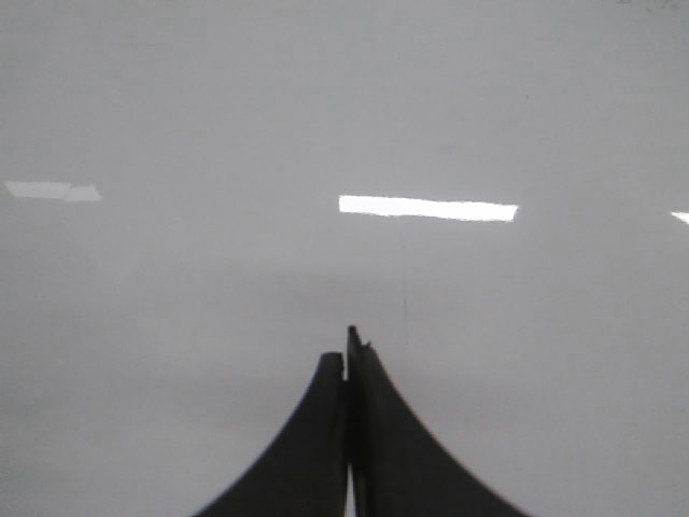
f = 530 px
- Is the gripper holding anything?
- No, nothing can be seen held in the gripper.
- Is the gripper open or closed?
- The gripper looks closed, with its dark fingers together.
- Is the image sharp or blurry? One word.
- Blurry
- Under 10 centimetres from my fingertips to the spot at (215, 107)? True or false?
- false
